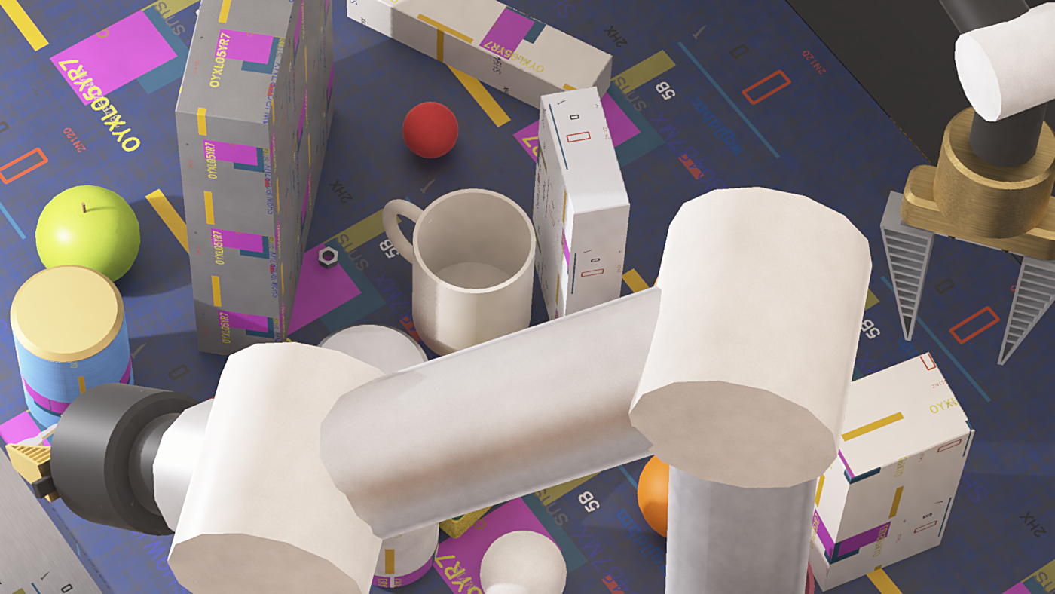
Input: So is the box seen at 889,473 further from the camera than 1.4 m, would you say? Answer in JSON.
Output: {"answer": true}
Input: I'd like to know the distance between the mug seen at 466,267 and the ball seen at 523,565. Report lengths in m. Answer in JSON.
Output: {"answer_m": 0.26}
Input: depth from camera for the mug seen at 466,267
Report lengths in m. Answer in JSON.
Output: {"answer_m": 2.38}
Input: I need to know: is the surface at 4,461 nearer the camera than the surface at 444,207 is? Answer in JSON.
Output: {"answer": false}
